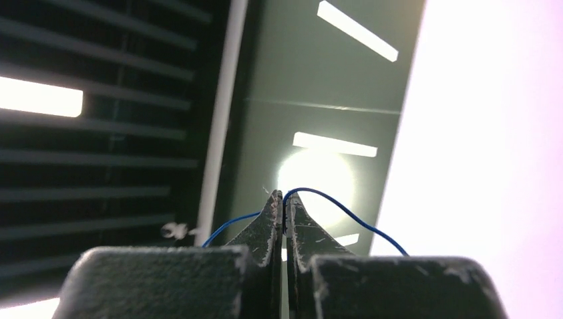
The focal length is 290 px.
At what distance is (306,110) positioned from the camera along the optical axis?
1.129 meters

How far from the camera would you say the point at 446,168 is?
0.661m

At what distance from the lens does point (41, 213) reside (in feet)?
4.216

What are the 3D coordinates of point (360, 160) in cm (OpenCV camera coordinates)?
(25.9, 0.2, 94.3)

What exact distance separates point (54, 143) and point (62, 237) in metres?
0.442

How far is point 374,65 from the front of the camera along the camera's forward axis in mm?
916

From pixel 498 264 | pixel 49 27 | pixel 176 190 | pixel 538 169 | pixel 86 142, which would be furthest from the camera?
pixel 176 190

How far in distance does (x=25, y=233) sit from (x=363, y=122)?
1.465m

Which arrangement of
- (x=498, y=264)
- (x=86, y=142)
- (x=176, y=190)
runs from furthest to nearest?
(x=176, y=190), (x=86, y=142), (x=498, y=264)

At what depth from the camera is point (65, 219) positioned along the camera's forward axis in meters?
1.341

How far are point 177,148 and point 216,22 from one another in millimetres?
688

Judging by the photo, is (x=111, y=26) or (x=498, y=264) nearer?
(x=498, y=264)

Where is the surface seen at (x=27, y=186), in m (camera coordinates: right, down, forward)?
(-1.091, 0.114, 1.244)

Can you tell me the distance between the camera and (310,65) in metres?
1.124

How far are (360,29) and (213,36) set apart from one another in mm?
858

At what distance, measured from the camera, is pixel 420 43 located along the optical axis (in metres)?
0.713

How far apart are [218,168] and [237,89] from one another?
41.2 centimetres

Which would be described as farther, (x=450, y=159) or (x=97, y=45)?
(x=97, y=45)

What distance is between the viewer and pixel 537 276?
0.542m

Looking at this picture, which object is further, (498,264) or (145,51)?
(145,51)

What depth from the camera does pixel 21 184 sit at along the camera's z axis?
1.233m

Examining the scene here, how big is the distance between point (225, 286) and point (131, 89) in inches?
58.95

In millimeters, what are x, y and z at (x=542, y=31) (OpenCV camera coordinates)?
(511, -249, 550)
